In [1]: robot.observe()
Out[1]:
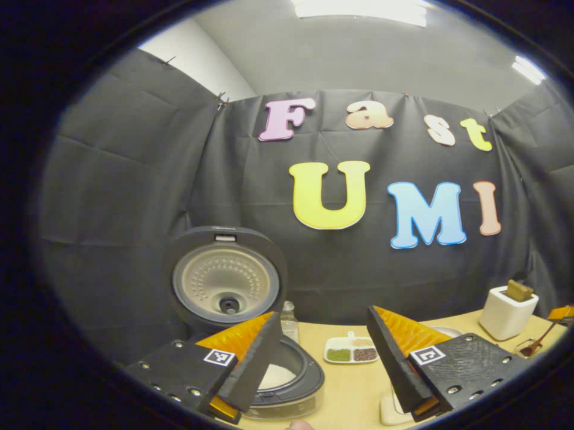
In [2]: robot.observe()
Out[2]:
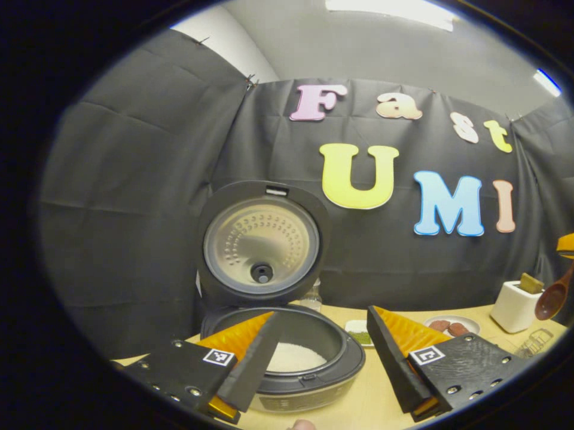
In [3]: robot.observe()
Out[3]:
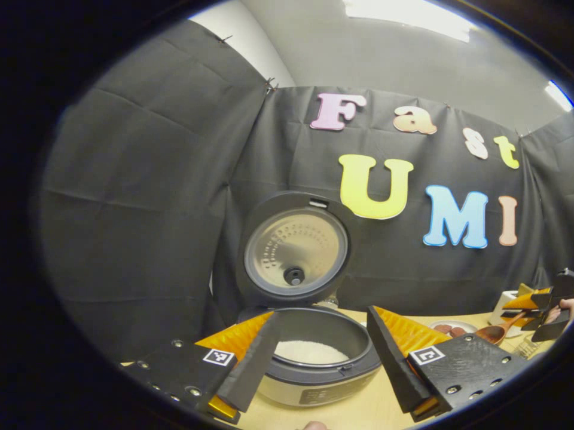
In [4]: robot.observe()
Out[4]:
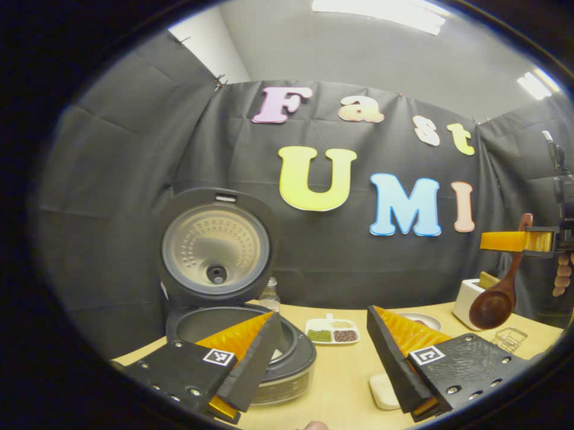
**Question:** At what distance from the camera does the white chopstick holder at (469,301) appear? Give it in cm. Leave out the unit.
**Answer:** 36.7

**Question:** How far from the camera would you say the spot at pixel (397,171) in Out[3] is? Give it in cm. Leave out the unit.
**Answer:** 77.0

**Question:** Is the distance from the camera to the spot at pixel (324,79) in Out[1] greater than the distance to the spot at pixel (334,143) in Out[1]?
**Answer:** Yes.

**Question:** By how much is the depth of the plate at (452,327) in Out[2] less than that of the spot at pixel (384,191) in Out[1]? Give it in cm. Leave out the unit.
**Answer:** 41.3

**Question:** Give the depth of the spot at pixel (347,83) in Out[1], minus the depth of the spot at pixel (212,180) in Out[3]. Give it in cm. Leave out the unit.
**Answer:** 111.1

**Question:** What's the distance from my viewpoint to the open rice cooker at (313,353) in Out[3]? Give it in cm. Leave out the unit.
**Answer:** 31.4

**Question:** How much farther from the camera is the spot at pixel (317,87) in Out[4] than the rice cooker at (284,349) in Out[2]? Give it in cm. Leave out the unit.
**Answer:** 66.0

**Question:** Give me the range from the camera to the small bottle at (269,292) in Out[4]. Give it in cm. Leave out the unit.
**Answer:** 55.0

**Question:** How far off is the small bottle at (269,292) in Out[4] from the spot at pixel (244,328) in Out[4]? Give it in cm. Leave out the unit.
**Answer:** 47.4

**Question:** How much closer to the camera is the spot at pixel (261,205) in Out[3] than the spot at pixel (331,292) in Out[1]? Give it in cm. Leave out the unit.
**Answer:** 43.1

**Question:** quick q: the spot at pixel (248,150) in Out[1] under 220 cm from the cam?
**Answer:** Yes.

